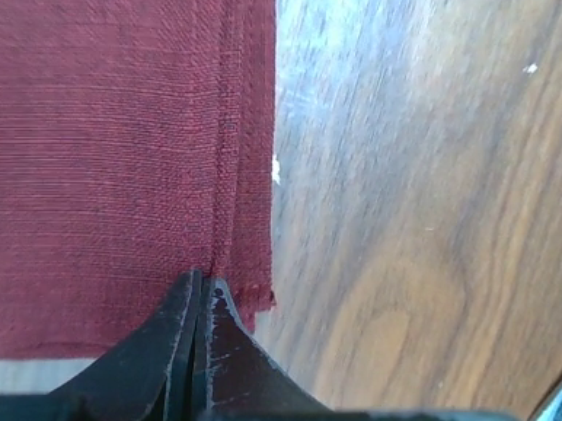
Which one's nearer, the spot at (86, 168) or the spot at (535, 139)? Tell me briefly.

The spot at (86, 168).

which is deeper the spot at (227, 47) or the spot at (553, 37)
Answer in a sentence.

The spot at (553, 37) lies farther out.

How far is the spot at (227, 47) away from the spot at (204, 251)? In m, please. Tell me briefly.

approx 0.057 m

